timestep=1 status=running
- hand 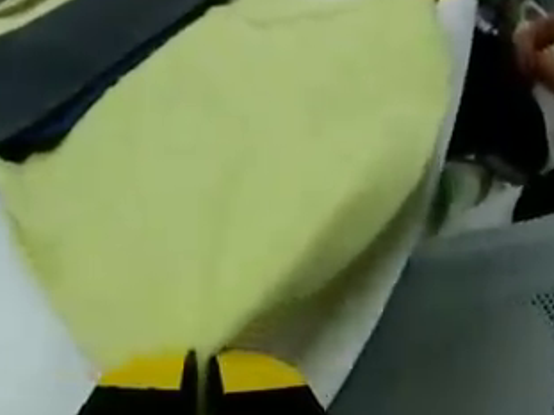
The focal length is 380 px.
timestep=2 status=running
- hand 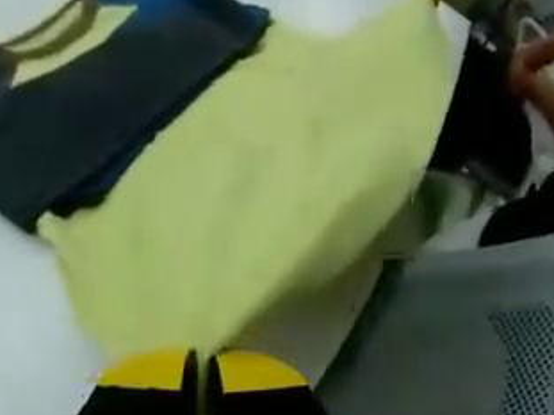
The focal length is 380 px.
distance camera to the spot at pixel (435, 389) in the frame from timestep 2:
20.7 centimetres
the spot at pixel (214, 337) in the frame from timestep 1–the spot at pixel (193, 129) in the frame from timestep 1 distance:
15.4 centimetres
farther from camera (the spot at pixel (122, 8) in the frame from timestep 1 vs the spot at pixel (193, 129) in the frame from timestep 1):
The spot at pixel (122, 8) in the frame from timestep 1
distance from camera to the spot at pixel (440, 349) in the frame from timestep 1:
20.1 centimetres
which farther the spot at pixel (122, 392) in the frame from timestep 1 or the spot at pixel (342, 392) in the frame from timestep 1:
The spot at pixel (342, 392) in the frame from timestep 1
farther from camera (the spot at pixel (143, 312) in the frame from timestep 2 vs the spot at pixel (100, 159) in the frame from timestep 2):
The spot at pixel (100, 159) in the frame from timestep 2
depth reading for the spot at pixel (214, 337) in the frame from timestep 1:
12.4 centimetres
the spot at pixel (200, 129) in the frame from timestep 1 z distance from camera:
24.0 centimetres
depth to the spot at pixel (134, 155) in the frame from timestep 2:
27.6 centimetres
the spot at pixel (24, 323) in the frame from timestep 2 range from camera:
20.5 centimetres
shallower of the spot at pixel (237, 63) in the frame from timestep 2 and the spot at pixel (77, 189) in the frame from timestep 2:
The spot at pixel (77, 189) in the frame from timestep 2
